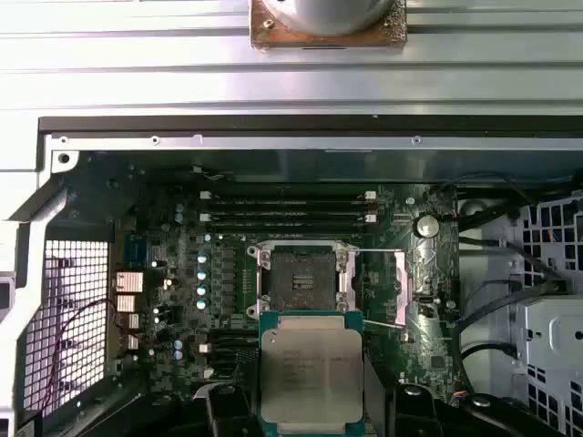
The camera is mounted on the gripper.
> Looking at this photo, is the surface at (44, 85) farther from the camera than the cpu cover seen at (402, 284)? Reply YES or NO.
YES.
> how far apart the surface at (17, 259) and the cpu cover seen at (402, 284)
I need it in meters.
0.255 meters.
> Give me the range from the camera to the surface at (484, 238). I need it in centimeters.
34.7 centimeters.
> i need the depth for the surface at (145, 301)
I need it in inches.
12.8 inches.
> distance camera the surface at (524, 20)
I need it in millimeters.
359 millimeters.
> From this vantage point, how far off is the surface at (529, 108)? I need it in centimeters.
35.3 centimeters.
